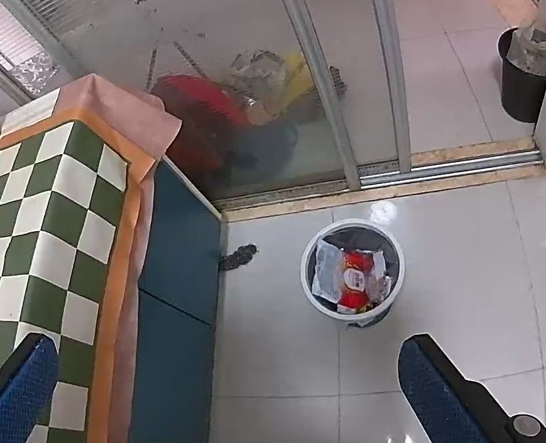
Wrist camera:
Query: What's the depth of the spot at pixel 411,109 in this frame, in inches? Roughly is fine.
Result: 55 inches
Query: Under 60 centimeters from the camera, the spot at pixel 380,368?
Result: No
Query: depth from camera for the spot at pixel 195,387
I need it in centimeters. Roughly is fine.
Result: 102 centimeters
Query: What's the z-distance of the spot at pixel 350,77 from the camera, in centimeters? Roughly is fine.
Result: 95 centimeters
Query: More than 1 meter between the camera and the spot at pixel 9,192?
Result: No
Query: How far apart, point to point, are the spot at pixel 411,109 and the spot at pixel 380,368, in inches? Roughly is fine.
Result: 35 inches
